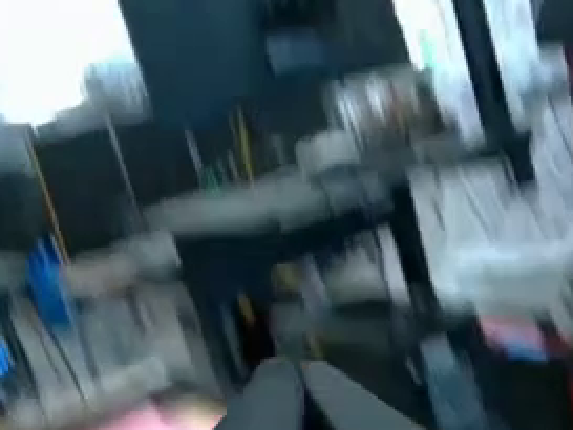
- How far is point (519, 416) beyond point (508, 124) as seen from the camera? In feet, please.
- Point (519, 416) is 1.1 feet farther back.
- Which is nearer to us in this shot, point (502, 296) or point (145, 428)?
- Point (145, 428), by the look of it.
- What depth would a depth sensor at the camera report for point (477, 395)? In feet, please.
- Its depth is about 4.4 feet.
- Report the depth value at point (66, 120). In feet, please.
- About 9.5 feet.
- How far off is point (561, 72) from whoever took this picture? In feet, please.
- Depth: 10.3 feet.
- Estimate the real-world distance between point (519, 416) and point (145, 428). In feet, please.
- Just about 4.5 feet.
